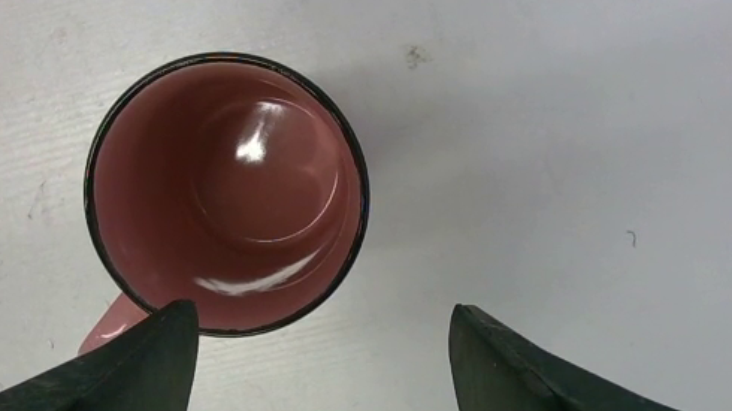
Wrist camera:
- How far away is the pink mug located at [226, 192] from the hand's fingertips?
A. 75 mm
B. 154 mm
C. 18 mm
D. 37 mm
- B. 154 mm
